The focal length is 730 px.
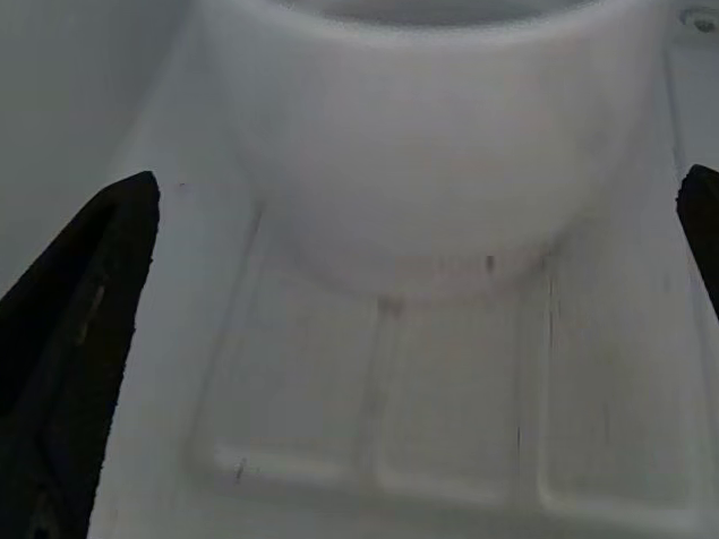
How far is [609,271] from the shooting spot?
160 mm

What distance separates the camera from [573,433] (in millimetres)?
141

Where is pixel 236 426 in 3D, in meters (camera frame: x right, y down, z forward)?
(-0.025, 0.031, 0.149)

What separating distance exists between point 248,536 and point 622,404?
7.5 centimetres

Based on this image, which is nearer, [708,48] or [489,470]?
[489,470]

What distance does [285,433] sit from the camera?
5.79 inches

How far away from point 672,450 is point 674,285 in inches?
1.43

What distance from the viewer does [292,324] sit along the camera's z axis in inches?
6.35

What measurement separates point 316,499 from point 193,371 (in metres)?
0.04

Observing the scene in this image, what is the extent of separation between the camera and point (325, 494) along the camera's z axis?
0.14 meters

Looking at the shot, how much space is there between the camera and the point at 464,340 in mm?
154

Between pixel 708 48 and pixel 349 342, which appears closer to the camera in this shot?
pixel 349 342

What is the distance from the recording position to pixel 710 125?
0.18 meters

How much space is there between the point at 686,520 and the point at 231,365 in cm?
9.1

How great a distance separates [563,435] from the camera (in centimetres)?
14.1

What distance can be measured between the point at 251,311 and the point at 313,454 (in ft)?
0.12

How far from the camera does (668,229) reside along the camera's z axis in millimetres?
164

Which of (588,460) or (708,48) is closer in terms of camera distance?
(588,460)

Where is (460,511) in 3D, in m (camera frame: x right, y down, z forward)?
(0.018, 0.043, 0.135)

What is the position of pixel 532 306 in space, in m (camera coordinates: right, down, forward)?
(0.037, 0.008, 0.157)

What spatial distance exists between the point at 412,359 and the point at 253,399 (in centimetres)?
3.4
